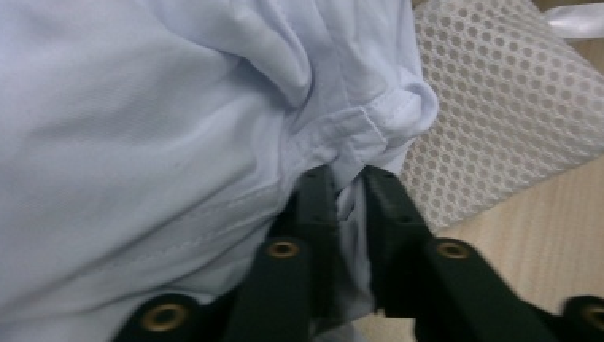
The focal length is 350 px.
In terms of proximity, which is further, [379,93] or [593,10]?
[593,10]

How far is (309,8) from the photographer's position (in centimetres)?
8.1

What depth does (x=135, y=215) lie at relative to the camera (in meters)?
0.072

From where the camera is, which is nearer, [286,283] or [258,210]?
[286,283]

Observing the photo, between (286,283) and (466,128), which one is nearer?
(286,283)

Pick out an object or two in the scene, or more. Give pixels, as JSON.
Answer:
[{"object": "white clothing", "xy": [178, 102]}]

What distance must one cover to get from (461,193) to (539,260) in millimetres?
55

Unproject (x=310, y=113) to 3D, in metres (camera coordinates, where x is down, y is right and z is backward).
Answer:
(-0.015, 0.002, -0.090)

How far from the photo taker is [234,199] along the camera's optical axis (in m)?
0.082

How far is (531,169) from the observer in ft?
0.310

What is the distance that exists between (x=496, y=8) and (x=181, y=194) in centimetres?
9.6

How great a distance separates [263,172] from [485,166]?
0.064m

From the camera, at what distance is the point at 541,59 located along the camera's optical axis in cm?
8.8

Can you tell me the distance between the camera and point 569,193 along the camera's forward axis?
134 mm

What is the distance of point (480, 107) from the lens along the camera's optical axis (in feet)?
0.314

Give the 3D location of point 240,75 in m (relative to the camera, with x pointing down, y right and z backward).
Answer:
(-0.024, -0.015, -0.086)

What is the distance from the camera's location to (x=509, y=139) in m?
0.094
